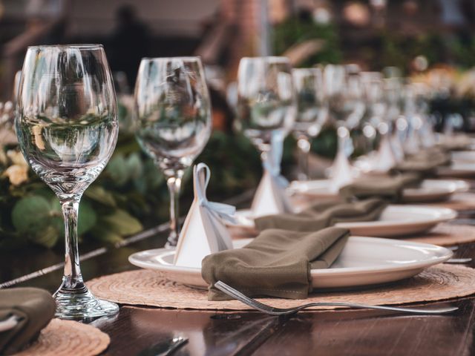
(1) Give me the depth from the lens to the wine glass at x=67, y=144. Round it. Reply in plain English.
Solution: From the lens, the wine glass at x=67, y=144 is about 103 cm away.
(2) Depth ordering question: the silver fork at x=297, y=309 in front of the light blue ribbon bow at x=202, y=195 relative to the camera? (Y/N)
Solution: Y
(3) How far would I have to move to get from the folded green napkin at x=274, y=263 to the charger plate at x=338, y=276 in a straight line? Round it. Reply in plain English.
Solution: Measured point to point, the folded green napkin at x=274, y=263 and the charger plate at x=338, y=276 are 5 cm apart.
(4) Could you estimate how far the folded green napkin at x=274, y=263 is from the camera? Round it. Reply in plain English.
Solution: The estimated depth of the folded green napkin at x=274, y=263 from the camera is 106 cm.
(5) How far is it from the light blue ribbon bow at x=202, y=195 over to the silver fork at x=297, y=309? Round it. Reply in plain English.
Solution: The light blue ribbon bow at x=202, y=195 and the silver fork at x=297, y=309 are 19 cm apart.
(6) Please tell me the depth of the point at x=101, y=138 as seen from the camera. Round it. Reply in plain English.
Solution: Looking through the camera, the point at x=101, y=138 is about 104 cm away.
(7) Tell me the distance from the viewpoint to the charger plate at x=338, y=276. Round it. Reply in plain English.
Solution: The distance from the camera to the charger plate at x=338, y=276 is 104 cm.
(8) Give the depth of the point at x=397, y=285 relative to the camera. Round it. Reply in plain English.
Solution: In camera coordinates, the point at x=397, y=285 has a depth of 109 cm.
